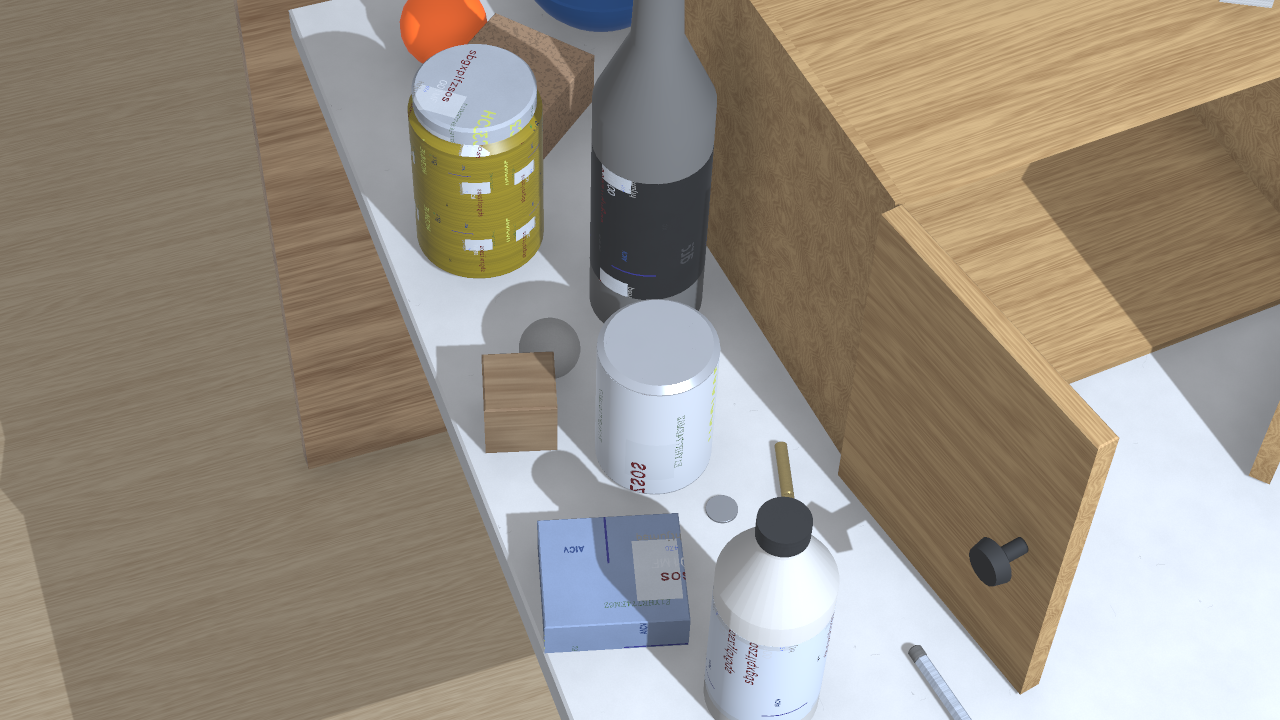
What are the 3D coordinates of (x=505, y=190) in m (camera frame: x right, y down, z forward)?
(-0.086, -0.109, 1.443)

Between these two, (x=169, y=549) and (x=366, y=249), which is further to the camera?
(x=169, y=549)

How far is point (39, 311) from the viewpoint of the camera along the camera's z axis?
8.380 ft

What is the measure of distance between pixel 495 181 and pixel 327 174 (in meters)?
0.692

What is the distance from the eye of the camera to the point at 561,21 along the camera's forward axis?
163.8cm

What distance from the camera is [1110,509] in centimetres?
140.8

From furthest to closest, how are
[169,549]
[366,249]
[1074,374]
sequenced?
[169,549]
[366,249]
[1074,374]

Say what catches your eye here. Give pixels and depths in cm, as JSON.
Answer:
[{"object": "jar", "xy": [477, 160], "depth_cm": 141.4}, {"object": "can", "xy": [655, 395], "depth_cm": 132.1}]

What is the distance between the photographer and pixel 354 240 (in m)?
2.175

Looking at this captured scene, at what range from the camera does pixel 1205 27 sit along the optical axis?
132.0 cm

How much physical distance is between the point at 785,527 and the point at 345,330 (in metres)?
1.164

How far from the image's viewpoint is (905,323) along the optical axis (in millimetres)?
1251

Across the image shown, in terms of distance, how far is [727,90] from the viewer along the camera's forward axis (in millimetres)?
1404

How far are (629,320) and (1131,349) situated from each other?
0.356 m

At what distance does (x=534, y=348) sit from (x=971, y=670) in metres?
0.341

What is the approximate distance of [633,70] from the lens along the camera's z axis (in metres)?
1.320

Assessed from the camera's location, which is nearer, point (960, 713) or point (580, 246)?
point (960, 713)

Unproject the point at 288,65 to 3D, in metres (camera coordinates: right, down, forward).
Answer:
(-0.309, -0.259, 1.971)
